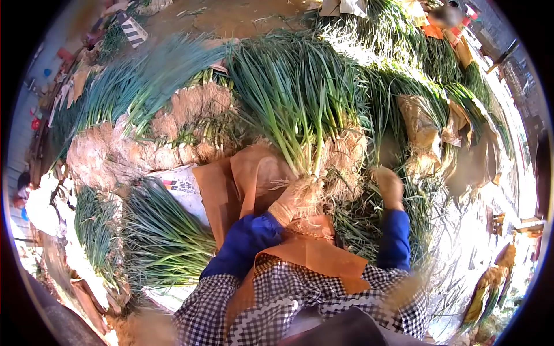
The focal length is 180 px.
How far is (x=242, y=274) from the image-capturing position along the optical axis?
0.327 meters

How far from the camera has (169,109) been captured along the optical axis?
23.04 inches

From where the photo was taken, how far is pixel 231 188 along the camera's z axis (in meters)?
0.541

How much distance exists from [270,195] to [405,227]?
1.315 ft

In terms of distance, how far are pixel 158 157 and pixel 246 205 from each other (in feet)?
1.655

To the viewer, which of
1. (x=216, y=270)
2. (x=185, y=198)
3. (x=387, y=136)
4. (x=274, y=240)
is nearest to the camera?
(x=216, y=270)

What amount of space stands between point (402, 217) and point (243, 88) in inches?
29.15

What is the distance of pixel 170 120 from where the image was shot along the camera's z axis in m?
0.604

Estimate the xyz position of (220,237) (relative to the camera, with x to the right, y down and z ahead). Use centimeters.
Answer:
(-18.2, 19.4, 50.8)

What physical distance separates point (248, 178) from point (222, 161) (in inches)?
5.56

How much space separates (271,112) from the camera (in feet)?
1.937

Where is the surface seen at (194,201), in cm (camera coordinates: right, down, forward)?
(-40.7, 12.7, 77.4)

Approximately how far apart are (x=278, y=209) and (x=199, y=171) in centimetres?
31.6

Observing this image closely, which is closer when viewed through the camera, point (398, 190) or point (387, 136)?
point (398, 190)

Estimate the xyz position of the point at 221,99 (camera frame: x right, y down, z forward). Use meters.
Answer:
(-0.231, -0.306, 0.636)

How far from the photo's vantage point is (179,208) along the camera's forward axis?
0.764m

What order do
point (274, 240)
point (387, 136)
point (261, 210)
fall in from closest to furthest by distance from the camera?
point (274, 240)
point (261, 210)
point (387, 136)

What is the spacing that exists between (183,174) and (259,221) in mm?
568

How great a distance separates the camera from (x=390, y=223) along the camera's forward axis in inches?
15.81

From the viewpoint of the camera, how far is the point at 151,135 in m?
0.646

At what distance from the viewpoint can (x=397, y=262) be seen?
345mm

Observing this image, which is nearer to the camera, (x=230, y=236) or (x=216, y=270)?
(x=216, y=270)

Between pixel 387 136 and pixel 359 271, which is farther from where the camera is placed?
pixel 387 136
